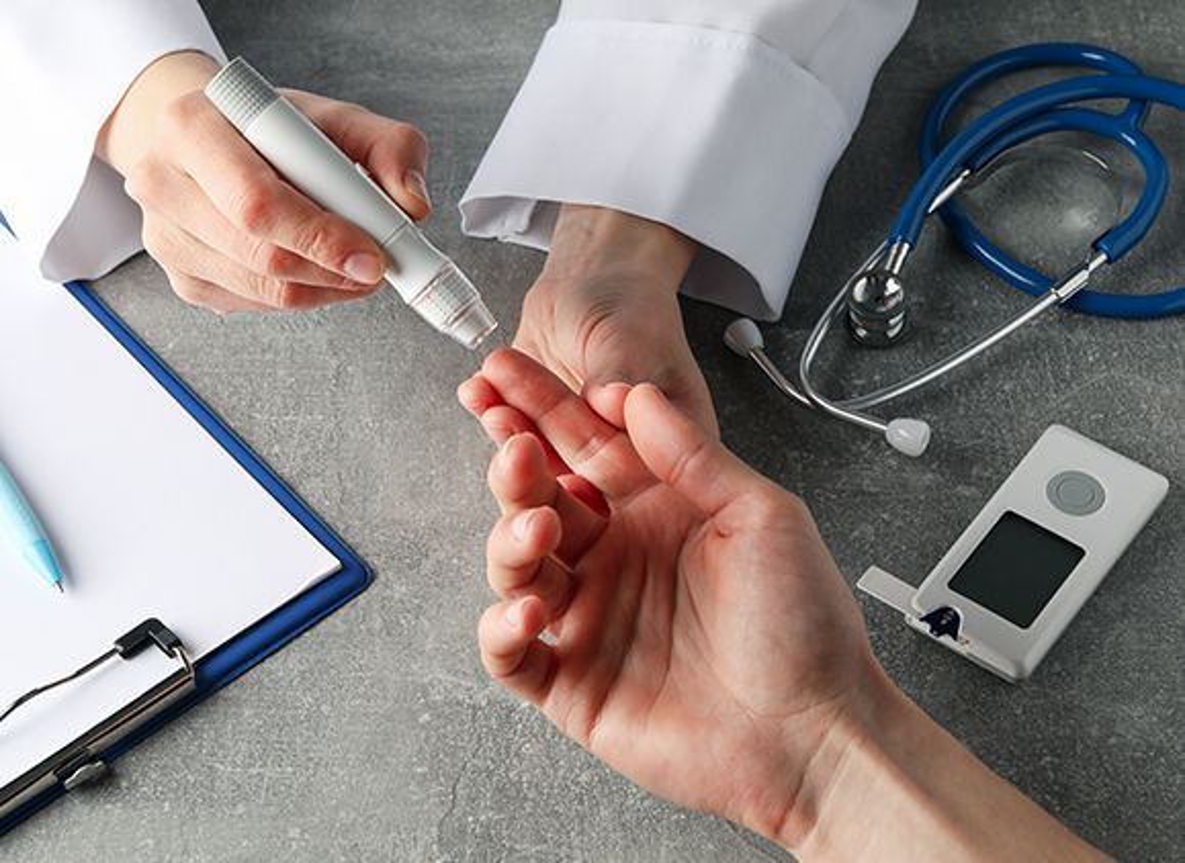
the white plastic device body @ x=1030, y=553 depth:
0.76 metres
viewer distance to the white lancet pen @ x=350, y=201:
0.72 metres
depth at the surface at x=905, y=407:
0.80 metres
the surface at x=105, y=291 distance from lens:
0.86 metres
